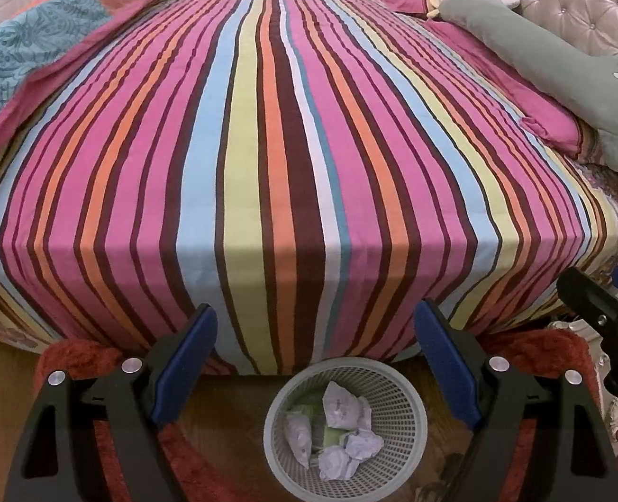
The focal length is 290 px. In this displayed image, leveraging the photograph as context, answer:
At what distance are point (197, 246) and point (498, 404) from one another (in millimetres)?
214

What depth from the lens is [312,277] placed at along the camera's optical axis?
0.791 feet

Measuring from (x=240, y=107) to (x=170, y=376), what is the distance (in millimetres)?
300

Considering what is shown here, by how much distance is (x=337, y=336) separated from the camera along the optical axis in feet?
1.08

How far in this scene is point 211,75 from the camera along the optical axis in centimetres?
33.1

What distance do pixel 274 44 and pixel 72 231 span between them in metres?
0.43

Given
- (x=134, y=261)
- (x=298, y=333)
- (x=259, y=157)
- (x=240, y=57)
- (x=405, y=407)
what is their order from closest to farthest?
(x=134, y=261), (x=259, y=157), (x=298, y=333), (x=240, y=57), (x=405, y=407)

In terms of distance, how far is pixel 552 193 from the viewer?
30.9 centimetres

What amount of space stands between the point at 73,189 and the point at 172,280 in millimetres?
147

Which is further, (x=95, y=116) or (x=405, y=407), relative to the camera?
(x=405, y=407)

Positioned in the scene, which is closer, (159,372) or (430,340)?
(159,372)

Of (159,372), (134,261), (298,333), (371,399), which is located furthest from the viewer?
(371,399)

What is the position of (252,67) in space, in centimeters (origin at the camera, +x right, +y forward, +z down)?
(-8.2, 35.4, -26.3)

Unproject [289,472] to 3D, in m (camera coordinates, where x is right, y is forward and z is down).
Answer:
(-0.032, 0.357, 0.345)

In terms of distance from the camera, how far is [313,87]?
34.0cm

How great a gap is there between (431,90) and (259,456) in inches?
30.97

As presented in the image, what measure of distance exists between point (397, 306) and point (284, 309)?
11.9cm

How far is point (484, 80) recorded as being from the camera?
1.684ft

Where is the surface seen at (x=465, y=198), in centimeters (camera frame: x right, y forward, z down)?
(16.4, 27.2, -5.4)

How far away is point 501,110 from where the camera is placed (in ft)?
1.37

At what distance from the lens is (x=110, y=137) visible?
0.25 m

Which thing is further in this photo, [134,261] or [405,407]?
[405,407]

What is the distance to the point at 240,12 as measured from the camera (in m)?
0.52
